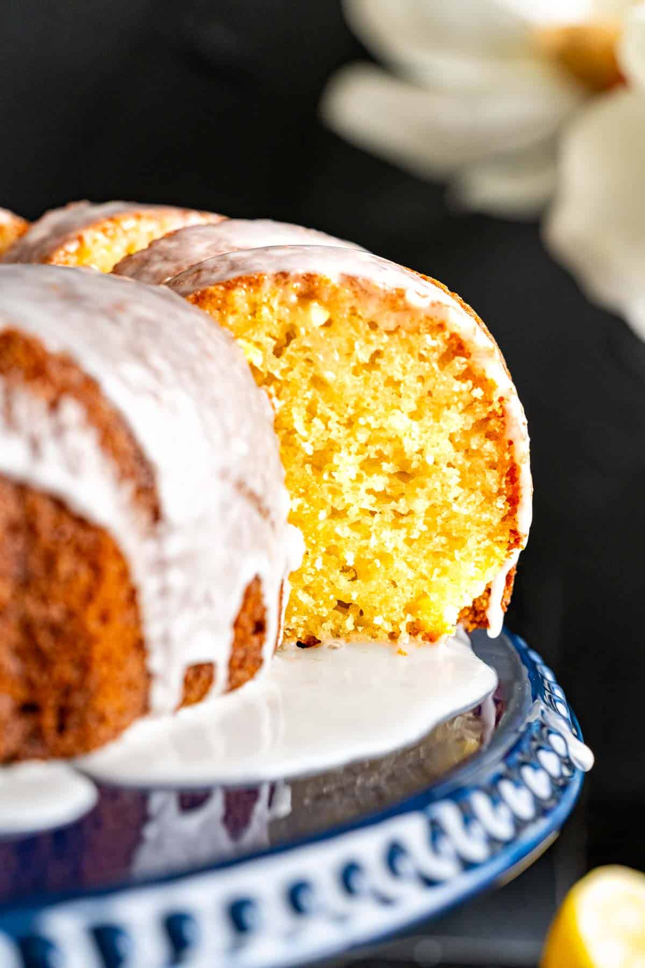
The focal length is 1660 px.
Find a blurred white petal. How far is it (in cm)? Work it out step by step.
Pixel: (440, 118)
Opposite edges: (322, 114), (562, 120)
Size in pixels = sqrt((562 - 322)^2 + (120 - 114)^2) = 240 px
Physical size ≈ 7.0 cm
Depth = focal length * physical size / size in pixels = 1660 * 7.0 / 240 = 48.4 cm
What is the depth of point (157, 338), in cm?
51.7
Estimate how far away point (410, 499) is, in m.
0.62
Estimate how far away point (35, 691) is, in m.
0.49
